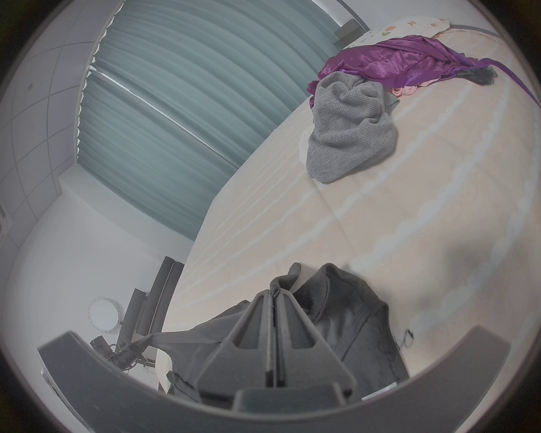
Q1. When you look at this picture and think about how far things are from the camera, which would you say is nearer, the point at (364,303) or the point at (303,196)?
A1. point at (364,303)

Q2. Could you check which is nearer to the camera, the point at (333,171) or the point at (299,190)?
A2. point at (333,171)

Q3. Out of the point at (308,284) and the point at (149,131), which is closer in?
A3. point at (308,284)

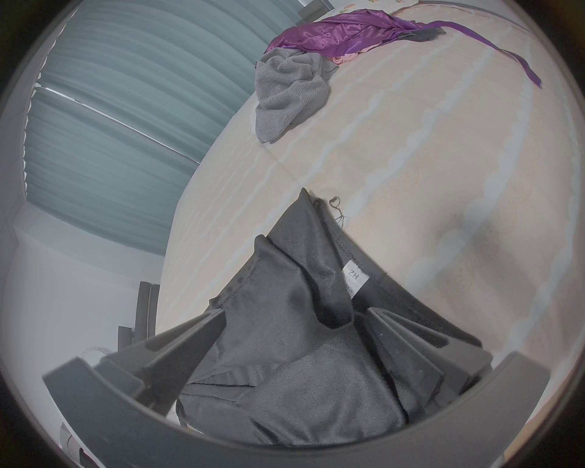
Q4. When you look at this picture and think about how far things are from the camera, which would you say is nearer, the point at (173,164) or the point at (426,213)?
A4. point at (426,213)

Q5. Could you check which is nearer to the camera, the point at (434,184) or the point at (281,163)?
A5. point at (434,184)

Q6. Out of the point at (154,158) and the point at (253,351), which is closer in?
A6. point at (253,351)

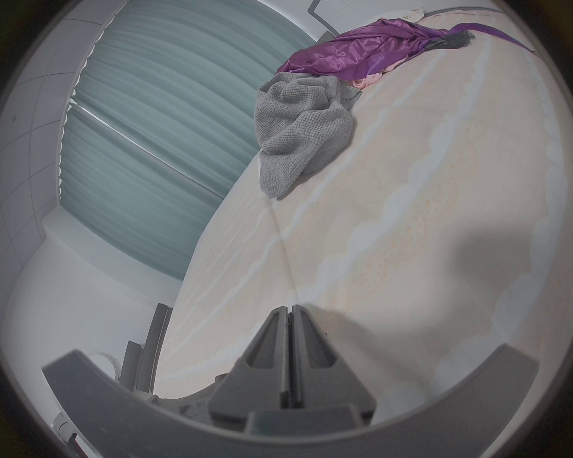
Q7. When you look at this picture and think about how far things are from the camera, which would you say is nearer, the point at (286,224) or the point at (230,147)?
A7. point at (286,224)

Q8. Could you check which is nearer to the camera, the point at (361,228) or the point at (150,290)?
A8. point at (361,228)

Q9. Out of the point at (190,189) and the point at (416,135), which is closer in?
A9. point at (416,135)

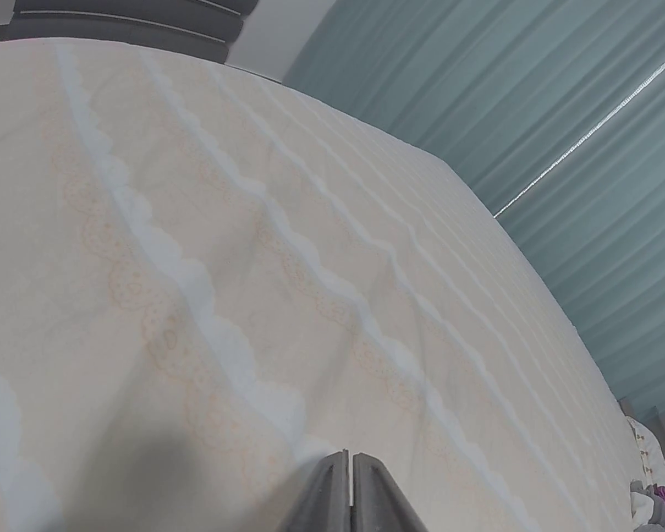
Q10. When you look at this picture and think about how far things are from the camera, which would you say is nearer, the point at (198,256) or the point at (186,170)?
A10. point at (198,256)

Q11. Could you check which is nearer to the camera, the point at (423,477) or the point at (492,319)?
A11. point at (423,477)

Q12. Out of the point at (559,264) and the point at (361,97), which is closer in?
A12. point at (559,264)

